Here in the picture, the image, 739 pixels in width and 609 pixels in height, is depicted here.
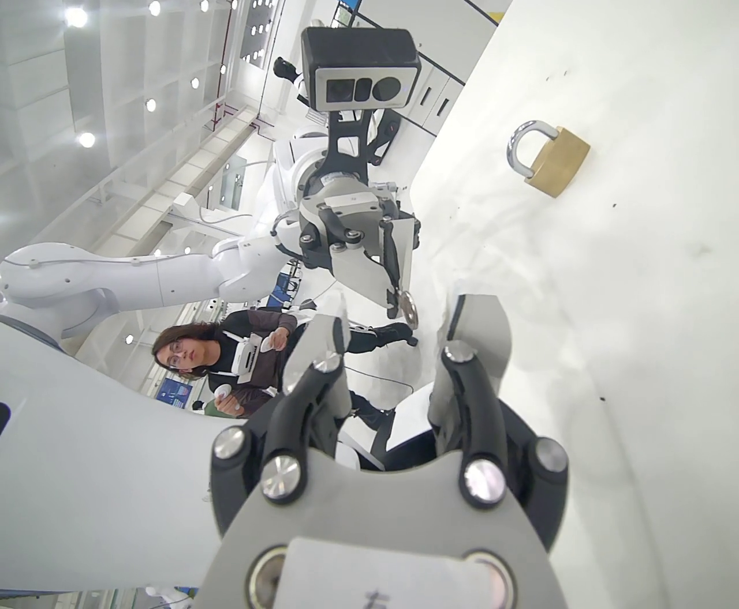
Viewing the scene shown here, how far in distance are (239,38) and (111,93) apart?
2429mm

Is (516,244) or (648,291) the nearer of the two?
(648,291)

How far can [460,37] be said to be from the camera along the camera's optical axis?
55.61 inches

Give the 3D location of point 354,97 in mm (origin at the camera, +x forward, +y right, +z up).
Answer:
(171, -13, 120)

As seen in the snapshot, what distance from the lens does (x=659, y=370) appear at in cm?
13.2

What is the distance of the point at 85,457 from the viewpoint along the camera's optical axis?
26.1 cm

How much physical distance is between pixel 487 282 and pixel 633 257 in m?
0.118

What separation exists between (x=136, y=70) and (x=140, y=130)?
0.763 meters

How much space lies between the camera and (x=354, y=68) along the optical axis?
153mm

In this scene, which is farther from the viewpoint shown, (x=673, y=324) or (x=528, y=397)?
(x=528, y=397)

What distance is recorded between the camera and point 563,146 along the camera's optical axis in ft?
0.660

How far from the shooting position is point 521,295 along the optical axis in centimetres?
22.6

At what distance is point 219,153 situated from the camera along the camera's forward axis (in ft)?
15.916

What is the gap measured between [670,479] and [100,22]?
458.2 cm

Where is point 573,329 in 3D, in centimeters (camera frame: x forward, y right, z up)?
(18.0, 13.0, -2.7)

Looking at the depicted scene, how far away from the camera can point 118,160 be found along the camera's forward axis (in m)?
3.410

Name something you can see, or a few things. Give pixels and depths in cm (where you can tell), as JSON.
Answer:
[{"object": "padlock", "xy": [549, 158], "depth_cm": 20.5}, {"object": "bench", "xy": [635, 259], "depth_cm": 15.6}, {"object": "key", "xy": [410, 305]}]

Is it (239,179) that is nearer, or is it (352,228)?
(352,228)
